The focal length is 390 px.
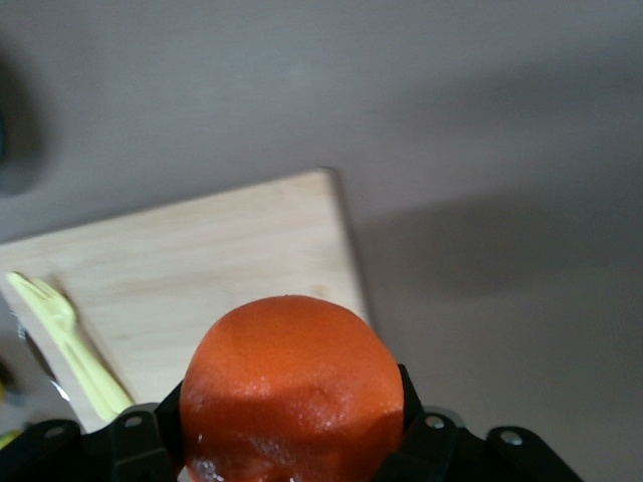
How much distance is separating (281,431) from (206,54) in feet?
0.79

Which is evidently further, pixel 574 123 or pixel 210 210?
pixel 210 210

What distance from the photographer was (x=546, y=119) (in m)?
0.23

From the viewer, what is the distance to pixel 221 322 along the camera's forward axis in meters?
0.13

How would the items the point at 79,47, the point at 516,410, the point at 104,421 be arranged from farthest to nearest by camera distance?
the point at 104,421
the point at 516,410
the point at 79,47

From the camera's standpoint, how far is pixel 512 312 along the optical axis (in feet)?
0.94

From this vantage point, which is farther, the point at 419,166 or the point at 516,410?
the point at 516,410

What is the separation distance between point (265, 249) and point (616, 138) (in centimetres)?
23.7

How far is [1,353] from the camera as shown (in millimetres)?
412

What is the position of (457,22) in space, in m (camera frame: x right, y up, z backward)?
(0.078, 0.130, -0.225)

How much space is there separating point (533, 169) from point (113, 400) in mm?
417

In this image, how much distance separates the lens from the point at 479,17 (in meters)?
0.22

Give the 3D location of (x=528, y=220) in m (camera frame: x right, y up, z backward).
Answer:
(0.137, 0.017, -0.259)

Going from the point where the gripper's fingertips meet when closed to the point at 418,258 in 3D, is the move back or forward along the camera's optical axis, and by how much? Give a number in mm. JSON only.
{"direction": "forward", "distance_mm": 120}

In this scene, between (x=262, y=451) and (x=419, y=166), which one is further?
(x=419, y=166)

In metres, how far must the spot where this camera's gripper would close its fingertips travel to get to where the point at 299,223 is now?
0.14

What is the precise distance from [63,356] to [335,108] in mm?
350

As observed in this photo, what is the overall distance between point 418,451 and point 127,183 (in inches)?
11.55

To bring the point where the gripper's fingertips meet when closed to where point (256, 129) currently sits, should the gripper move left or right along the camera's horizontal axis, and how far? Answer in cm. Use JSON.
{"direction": "left", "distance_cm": 3.7}

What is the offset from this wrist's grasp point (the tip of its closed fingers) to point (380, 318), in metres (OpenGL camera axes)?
(0.054, 0.004, -0.144)

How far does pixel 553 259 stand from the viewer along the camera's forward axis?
0.873ft

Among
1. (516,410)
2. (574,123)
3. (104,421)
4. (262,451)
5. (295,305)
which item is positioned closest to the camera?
(262,451)

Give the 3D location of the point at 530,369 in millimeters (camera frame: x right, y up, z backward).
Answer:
(160, -96, -300)

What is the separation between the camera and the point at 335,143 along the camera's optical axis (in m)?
0.26

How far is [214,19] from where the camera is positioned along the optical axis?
0.25 m

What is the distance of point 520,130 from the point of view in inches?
9.45

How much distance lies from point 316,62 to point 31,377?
44.0 cm
